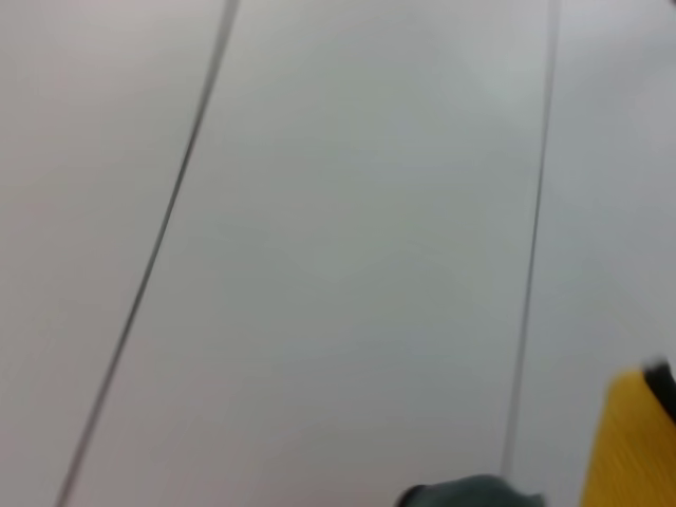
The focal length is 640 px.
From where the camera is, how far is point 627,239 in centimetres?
78.6

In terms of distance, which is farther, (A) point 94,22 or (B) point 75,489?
(A) point 94,22

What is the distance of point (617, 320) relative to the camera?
2.399 feet

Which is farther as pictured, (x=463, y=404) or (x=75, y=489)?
(x=463, y=404)

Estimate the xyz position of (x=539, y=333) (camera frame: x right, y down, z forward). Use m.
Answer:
(0.210, 0.078, 0.654)

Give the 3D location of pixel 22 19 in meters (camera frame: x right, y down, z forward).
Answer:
(-0.222, -0.171, 0.468)

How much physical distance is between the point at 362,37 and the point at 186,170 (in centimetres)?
25.5

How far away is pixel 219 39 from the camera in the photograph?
55.6 centimetres

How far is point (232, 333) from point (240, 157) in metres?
0.14

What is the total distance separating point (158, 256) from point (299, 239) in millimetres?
119

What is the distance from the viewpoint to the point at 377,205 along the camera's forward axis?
59.0cm

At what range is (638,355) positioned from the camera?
738 mm

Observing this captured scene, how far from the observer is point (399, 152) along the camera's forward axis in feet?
2.05

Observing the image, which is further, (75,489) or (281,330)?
(281,330)

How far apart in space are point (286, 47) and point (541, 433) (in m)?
0.44

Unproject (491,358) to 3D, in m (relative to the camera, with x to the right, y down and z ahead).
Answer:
(0.152, 0.097, 0.613)

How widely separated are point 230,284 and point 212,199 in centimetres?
6.9

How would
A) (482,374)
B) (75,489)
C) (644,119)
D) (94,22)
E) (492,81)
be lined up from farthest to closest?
(644,119) > (492,81) > (482,374) > (94,22) > (75,489)

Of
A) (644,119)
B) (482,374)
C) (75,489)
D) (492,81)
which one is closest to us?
(75,489)

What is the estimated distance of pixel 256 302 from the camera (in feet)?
1.63

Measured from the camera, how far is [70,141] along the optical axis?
45.7 cm

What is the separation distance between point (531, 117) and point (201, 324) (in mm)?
481

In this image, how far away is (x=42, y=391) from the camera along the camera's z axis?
0.41m
